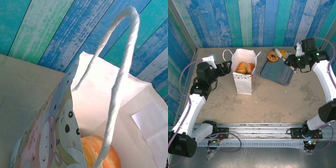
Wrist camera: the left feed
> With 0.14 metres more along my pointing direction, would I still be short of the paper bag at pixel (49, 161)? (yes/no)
No
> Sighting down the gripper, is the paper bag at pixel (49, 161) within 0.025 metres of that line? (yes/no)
No
